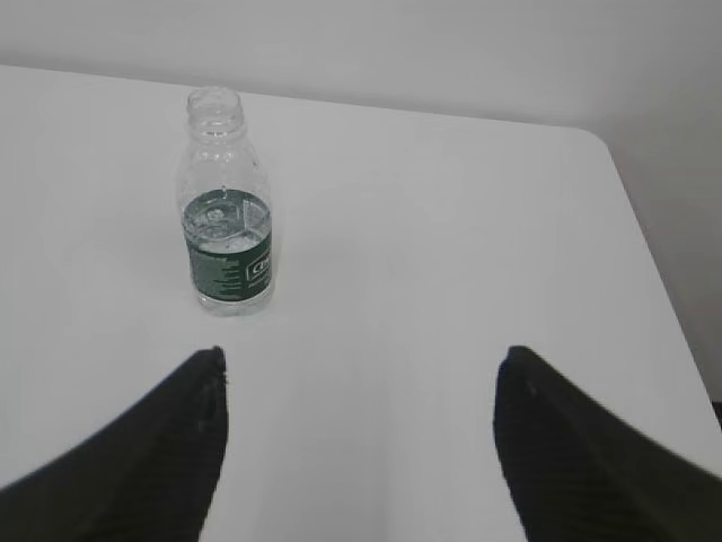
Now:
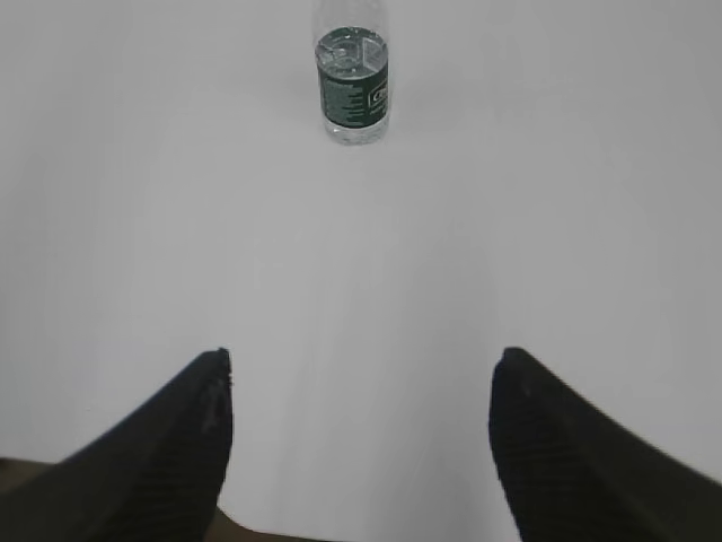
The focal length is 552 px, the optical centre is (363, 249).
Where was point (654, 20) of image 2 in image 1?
[550, 186]
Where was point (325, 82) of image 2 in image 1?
[193, 253]
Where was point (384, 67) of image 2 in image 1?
[266, 237]
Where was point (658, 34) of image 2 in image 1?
[554, 200]
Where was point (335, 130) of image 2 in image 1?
[207, 302]
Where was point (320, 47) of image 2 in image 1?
[186, 216]
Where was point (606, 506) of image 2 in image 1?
on the gripper
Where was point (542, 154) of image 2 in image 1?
[446, 331]
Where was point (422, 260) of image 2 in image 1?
[308, 476]
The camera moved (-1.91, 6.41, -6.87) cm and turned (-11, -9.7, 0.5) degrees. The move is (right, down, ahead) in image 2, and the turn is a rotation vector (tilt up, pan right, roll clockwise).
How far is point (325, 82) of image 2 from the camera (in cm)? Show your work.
Match in image 1: (193, 253)
Lens distortion: small
With the camera's turn undone = (193, 253) rotated by (11, 9.7, -0.5) degrees = (289, 148)
Disparity in y = 148 − 82 = 66 px
Pixels from centre = 148 − 249 = -101 px
Depth = (focal length × move down − pixels from centre × move ahead) / disparity = (552 × 6.41 − (-101) × (-6.87)) / 66 = (3538.32 − 693.87) / 66 = 2844.45 / 66 = 43.1 cm
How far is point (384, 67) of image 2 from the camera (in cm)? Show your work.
Match in image 1: (266, 237)
Lens distortion: small
With the camera's turn undone = (266, 237) rotated by (11, 9.7, -0.5) degrees = (359, 130)
Disparity in y = 130 − 67 = 63 px
Pixels from centre = 130 − 249 = -119 px
Depth = (focal length × move down − pixels from centre × move ahead) / disparity = (552 × 6.41 − (-119) × (-6.87)) / 63 = (3538.32 − 817.53) / 63 = 2720.79 / 63 = 43.2 cm
